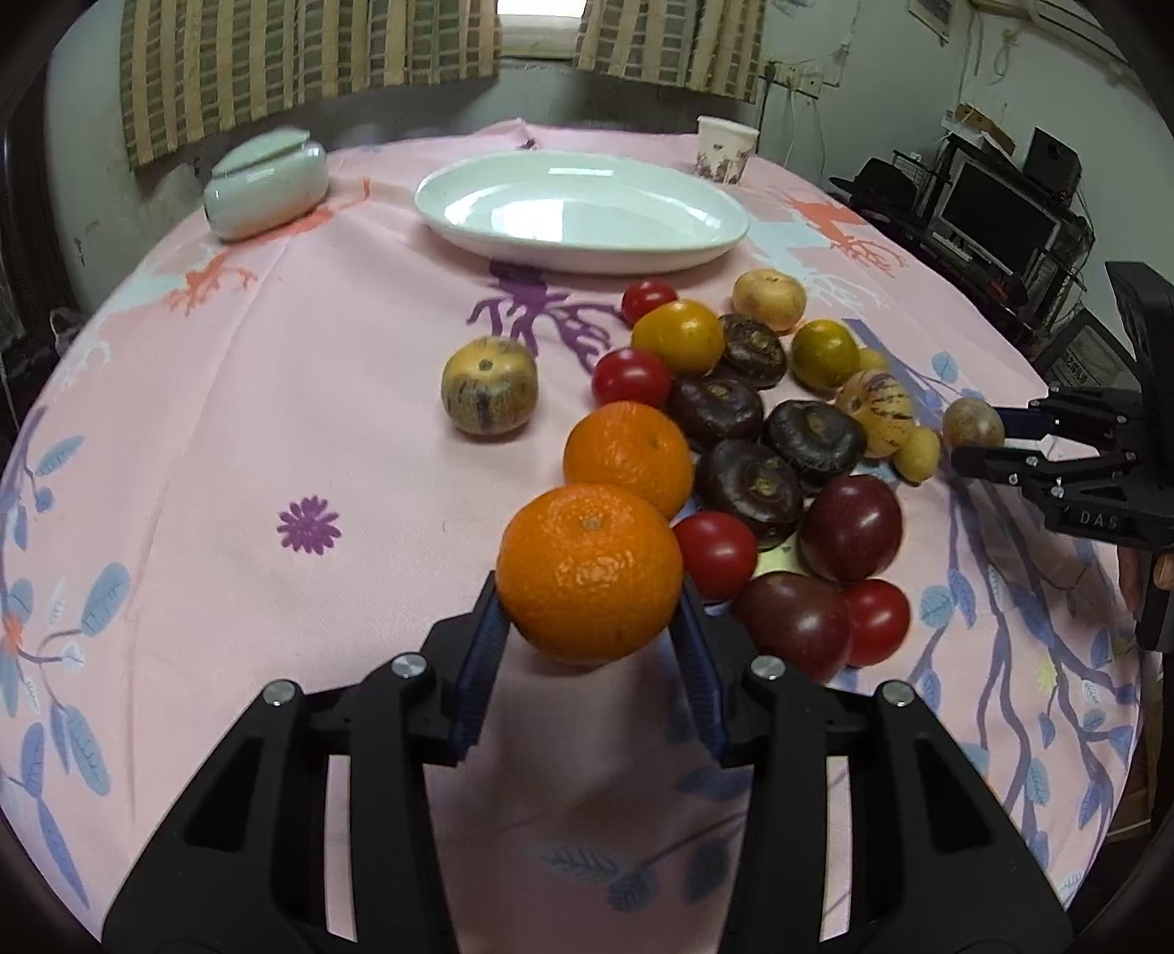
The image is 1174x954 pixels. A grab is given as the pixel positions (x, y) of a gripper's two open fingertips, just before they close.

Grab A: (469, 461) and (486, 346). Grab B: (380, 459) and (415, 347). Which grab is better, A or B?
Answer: A

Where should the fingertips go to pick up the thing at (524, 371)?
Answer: [[417, 403], [564, 391]]

